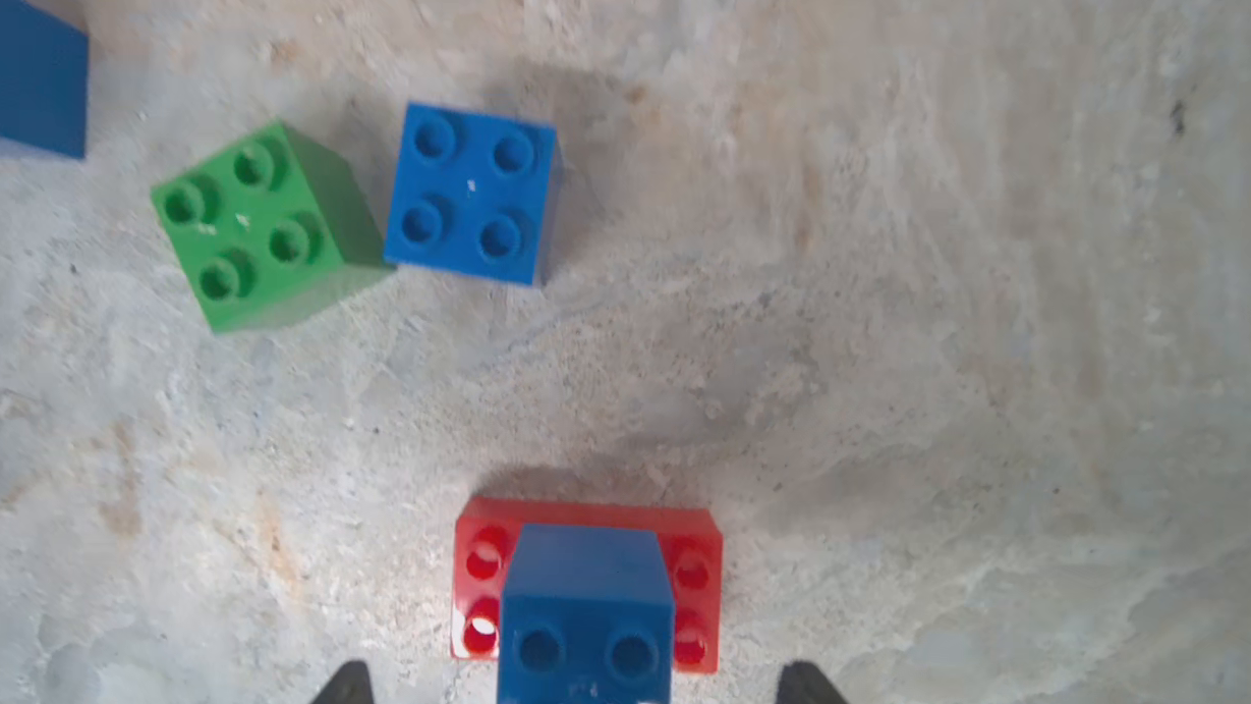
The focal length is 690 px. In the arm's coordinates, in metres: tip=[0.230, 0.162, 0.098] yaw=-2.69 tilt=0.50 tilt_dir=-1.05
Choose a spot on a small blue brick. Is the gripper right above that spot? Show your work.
Small blue brick: at (473, 203)
Where the gripper would land: (591, 596)
Offset right in the picture ≈ -0.025 m
Offset up in the picture ≈ 0.069 m
Picture right, in the arm's axes = (cos(yaw), sin(yaw)) = (cos(-2.69), sin(-2.69)) = (-0.900, -0.436)
Picture up, in the arm's axes = (-sin(yaw), cos(yaw)) = (0.436, -0.900)
Move = offset right · picture right + offset up · picture up = -0.025 · (-0.900, -0.436) + 0.069 · (0.436, -0.900) = (0.053, -0.051) m
Target = tip + move = (0.230, 0.162) + (0.053, -0.051) = (0.283, 0.111) m
Distance to move = √(0.053² + (-0.051)²) = 0.074 m
Lined up (within 0.02 m)? 0.074 ≥ 0.02, so no
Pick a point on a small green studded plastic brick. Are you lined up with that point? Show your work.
Small green studded plastic brick: at (270, 224)
Where the gripper would land: (591, 596)
Offset right in the picture ≈ -0.069 m
Offset up in the picture ≈ 0.064 m
Picture right, in the arm's axes = (cos(yaw), sin(yaw)) = (cos(-2.69), sin(-2.69)) = (-0.900, -0.436)
Picture up, in the arm's axes = (-sin(yaw), cos(yaw)) = (0.436, -0.900)
Move = offset right · picture right + offset up · picture up = -0.069 · (-0.900, -0.436) + 0.064 · (0.436, -0.900) = (0.090, -0.028) m
Target = tip + move = (0.230, 0.162) + (0.090, -0.028) = (0.320, 0.134) m
Distance to move = √(0.090² + (-0.028)²) = 0.094 m
Lined up (within 0.02 m)? 0.094 ≥ 0.02, so no
